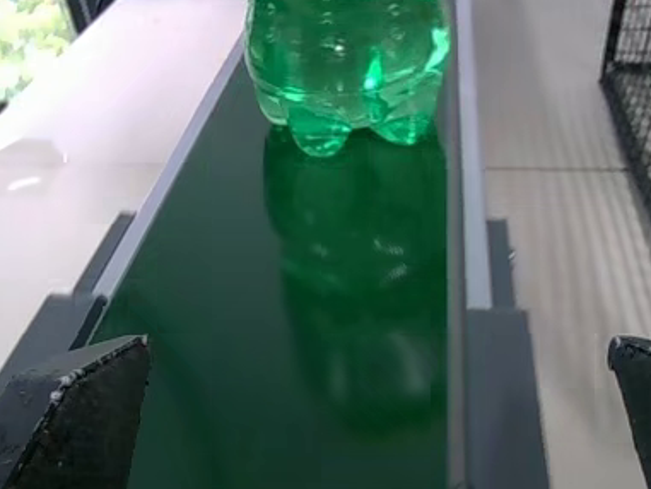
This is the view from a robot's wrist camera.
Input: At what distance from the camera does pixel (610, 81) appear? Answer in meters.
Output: Close to 0.381m.
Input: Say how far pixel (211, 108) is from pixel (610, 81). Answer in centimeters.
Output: ~23.7cm
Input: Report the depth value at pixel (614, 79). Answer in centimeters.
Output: About 38.1cm from the camera.
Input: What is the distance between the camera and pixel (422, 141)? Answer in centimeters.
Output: 22.8cm or so.
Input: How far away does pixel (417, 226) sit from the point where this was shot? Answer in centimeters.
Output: I'd say 19.0cm.
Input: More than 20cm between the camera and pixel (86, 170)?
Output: Yes
